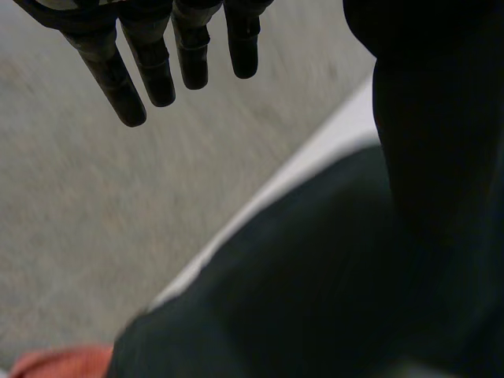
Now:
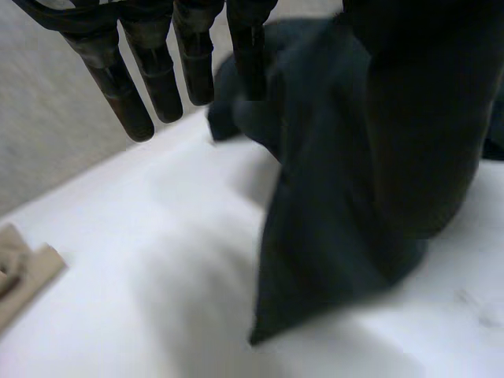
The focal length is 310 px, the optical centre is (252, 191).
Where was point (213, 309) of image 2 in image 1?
out of view
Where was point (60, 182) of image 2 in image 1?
[223, 223]
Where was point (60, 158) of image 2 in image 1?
[219, 198]
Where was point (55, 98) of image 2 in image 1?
[204, 137]
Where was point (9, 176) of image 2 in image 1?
[180, 226]
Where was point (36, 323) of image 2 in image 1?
out of view
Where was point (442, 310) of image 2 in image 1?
out of view
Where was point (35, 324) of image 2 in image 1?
out of view
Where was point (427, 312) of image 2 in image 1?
out of view
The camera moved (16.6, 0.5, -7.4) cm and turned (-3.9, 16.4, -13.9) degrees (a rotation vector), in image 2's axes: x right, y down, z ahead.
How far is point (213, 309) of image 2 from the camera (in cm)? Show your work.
Match in image 1: out of view, so can't triangulate
Depth ≈ 21.3 cm
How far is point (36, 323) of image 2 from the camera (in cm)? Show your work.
Match in image 1: out of view, so can't triangulate
Depth ≈ 26.1 cm
